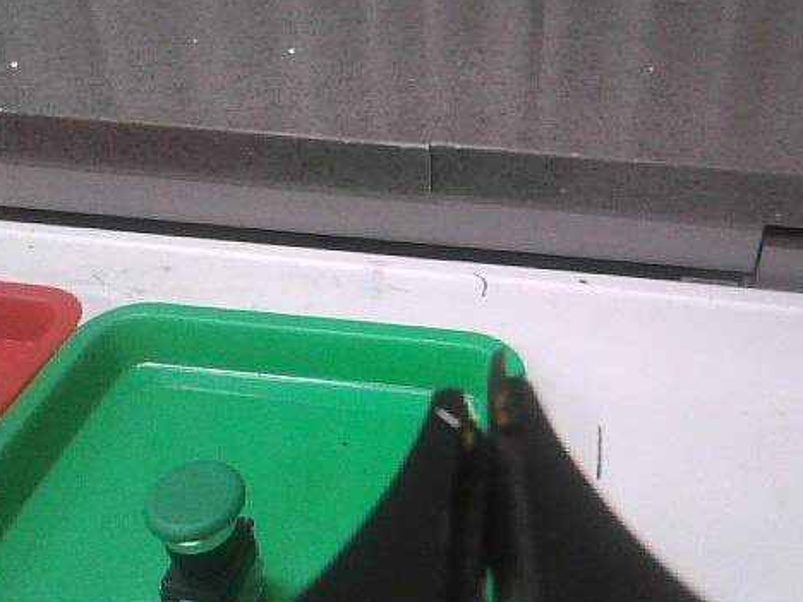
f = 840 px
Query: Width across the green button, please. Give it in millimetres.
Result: ~36mm.
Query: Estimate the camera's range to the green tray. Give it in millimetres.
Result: ~388mm.
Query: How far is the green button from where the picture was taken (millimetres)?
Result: ~324mm.
